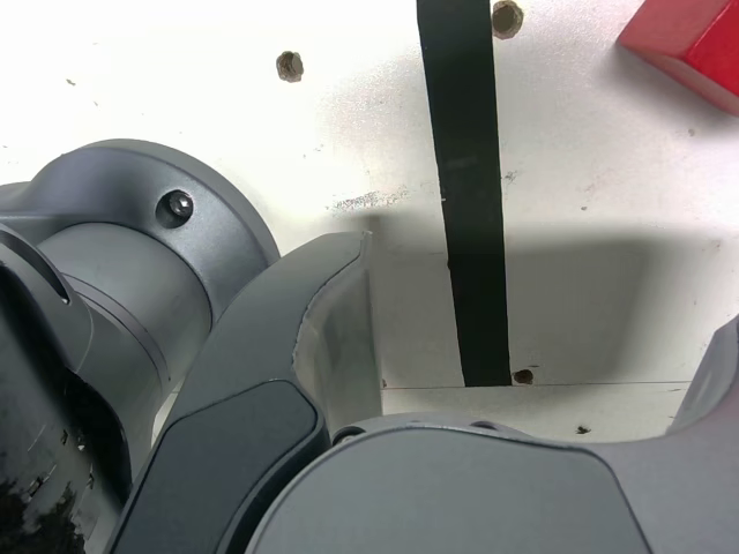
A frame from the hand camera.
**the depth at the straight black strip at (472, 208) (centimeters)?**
15.5 cm

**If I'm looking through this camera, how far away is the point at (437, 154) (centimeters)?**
14.7 cm

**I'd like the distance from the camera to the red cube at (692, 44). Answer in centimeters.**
8.9 cm

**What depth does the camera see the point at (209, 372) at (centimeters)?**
7.9 cm

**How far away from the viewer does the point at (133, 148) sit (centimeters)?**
15.2 cm

